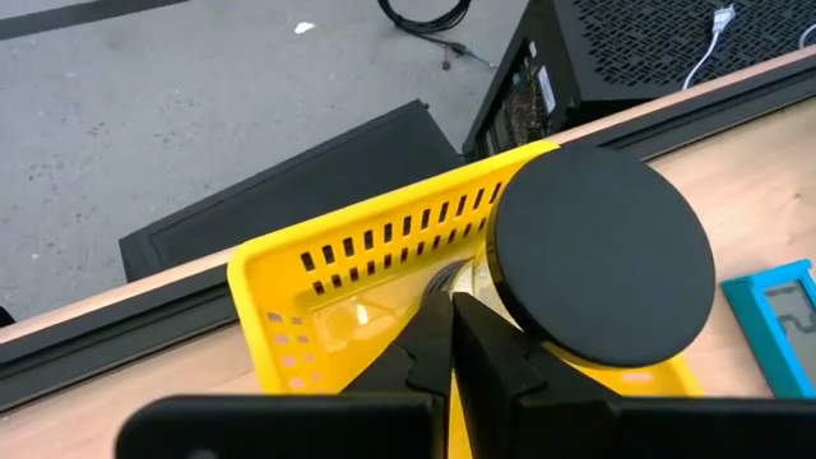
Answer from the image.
Q1. how wide is the black disc, more than 7 centimetres?
[A] Yes
[B] No
A1. [B] No

Q2. checking depth order, the black disc or the yellow basket nearer the camera?
[A] the black disc
[B] the yellow basket
A2. [A] the black disc

